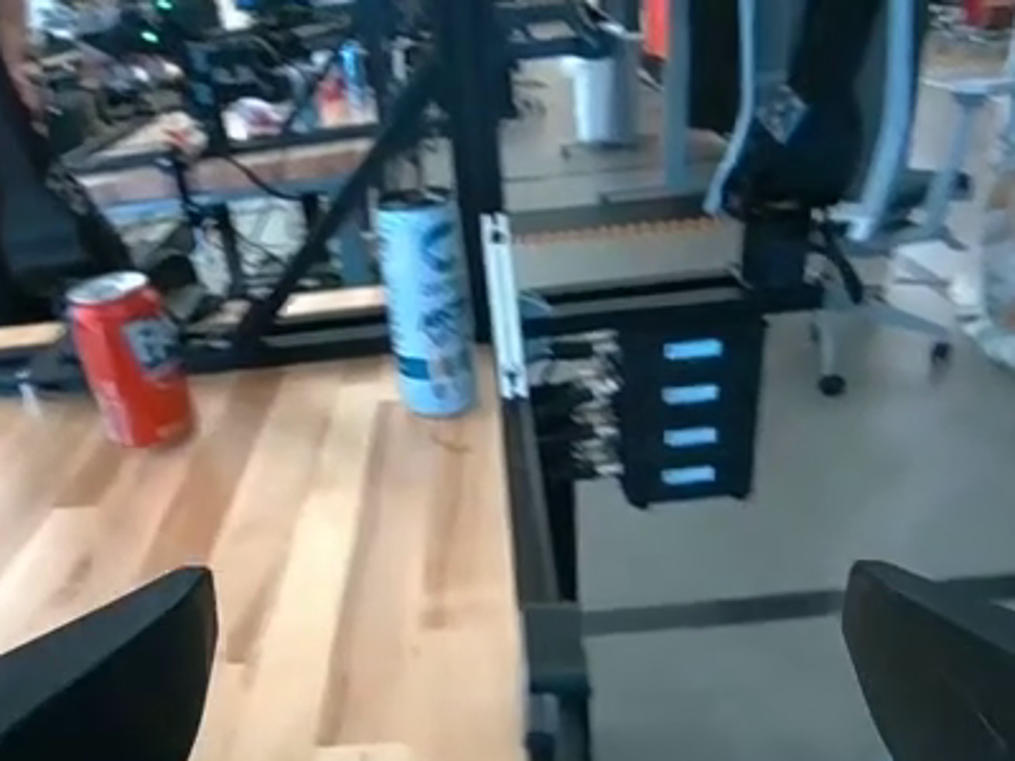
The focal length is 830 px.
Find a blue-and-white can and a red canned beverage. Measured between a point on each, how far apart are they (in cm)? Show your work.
Blue-and-white can: pixel (426, 271), depth ≈ 56.4 cm
Red canned beverage: pixel (125, 332), depth ≈ 58.3 cm
Offset in the image plane ≈ 21.7 cm
Depth offset = 58.3 − 56.4 = 1.9 cm
Straight-line distance = √(offset in the image plane² + depth offset²) = √(21.7² + 1.9²) = 21.8 cm
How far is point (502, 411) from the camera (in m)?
0.627
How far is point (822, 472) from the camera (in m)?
2.030
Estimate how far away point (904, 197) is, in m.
2.288
